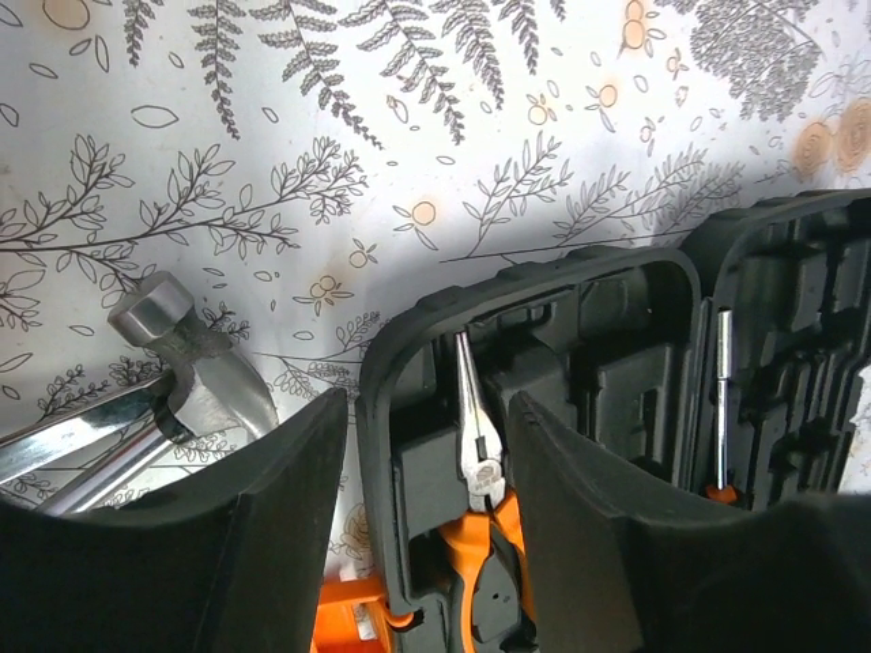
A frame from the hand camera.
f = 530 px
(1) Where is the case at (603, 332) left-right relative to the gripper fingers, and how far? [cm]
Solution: Right: 7.3 cm
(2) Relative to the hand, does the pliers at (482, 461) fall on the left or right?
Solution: Right
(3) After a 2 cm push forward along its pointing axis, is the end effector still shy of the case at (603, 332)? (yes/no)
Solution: Yes
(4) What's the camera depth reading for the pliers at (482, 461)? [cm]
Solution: 19.3 cm
